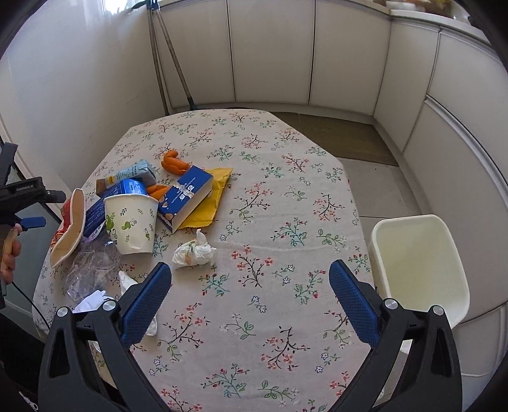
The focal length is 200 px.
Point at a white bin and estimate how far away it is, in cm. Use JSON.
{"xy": [406, 269], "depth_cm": 35.4}
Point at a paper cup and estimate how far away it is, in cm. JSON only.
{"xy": [131, 215], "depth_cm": 22.9}
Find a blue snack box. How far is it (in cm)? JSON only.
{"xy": [186, 193], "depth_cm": 28.2}
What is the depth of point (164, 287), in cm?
9.5
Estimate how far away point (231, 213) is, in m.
0.296
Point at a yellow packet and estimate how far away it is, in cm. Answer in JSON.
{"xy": [202, 216], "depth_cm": 27.9}
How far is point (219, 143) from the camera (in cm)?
40.2
